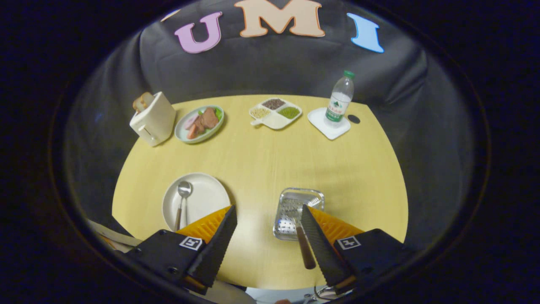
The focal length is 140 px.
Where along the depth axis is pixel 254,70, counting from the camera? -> 20.8 in
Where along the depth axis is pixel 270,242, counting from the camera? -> 10.3 in
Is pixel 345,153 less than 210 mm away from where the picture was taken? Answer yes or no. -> no
